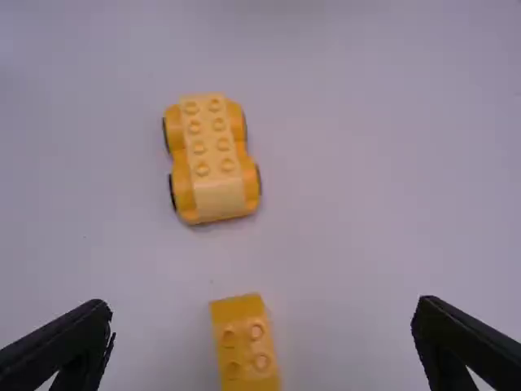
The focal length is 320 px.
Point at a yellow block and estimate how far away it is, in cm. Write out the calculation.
Position in the image: (245, 346)
Endpoints: (216, 349), (273, 340)
Apparent size = √((273 - 216)² + (349 - 340)²) = 58 px
Real size ≈ 3.2 cm
Distance from the camera = focal length · real size / apparent size = 320 · 3.2 / 58 = 17.7 cm
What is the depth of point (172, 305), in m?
0.206
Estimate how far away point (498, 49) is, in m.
0.353
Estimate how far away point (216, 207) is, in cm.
20.5
